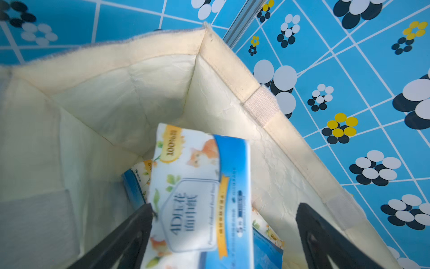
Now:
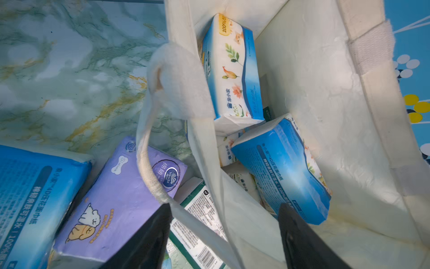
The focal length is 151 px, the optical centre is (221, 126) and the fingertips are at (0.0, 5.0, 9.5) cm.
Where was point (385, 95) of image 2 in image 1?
[289, 138]
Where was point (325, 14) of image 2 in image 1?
[215, 87]
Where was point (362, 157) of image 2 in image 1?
[297, 197]
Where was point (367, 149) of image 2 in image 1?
[298, 188]
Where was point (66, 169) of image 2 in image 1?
out of view
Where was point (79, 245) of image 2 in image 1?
out of view
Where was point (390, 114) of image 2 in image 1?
[300, 153]
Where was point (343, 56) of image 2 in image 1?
[242, 114]
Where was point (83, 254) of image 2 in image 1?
out of view
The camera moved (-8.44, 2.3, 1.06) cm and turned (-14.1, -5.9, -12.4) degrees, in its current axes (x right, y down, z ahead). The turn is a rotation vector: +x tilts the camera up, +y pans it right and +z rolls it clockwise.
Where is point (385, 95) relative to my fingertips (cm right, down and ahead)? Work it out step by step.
Match in image 1: (289, 138)
Lens distortion: small
Corrected for the turn = (289, 138) rotated by (14.1, 5.9, 12.4) degrees = (308, 117)
Disparity in x = 308 - 385 = -77 px
Pixels from centre = 308 - 221 = 87 px
Depth = (focal length * move right - pixels from centre * move ahead) / disparity = (151 * (-8.44) - 87 * 1.06) / (-77) = (-1274.44 - 92.22) / (-77) = -1366.66 / (-77) = 17.7 cm
Right of the camera ≈ 19.2 cm
Down from the camera ≈ -3.4 cm
Offset = (right, down, depth) - fingertips = (19.2, -3.4, 17.7) - (0.0, 5.0, 9.5) = (19.2, -8.4, 8.2) cm
If I closed now, would that point be between the fingertips? no
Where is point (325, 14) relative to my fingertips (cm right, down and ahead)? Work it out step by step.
Match in image 1: (215, 87)
Lens distortion: small
Corrected for the turn = (215, 87) rotated by (14.1, 5.9, 12.4) degrees = (244, 45)
Disparity in x = 244 - 325 = -81 px
Pixels from centre = 244 - 221 = 23 px
Depth = (focal length * move right - pixels from centre * move ahead) / disparity = (151 * (-8.44) - 23 * 1.06) / (-81) = (-1274.44 - 24.38) / (-81) = -1298.82 / (-81) = 16.0 cm
Right of the camera ≈ 11.0 cm
Down from the camera ≈ -11.2 cm
Offset = (right, down, depth) - fingertips = (11.0, -11.2, 16.0) - (0.0, 5.0, 9.5) = (11.0, -16.2, 6.5) cm
If I closed now, would that point be between the fingertips? no
